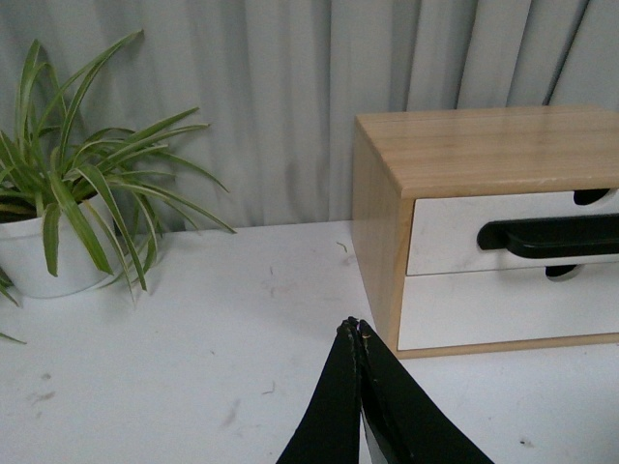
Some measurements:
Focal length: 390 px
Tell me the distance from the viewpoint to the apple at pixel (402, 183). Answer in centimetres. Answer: Apple not found.
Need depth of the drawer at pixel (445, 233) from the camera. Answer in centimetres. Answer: 33.5
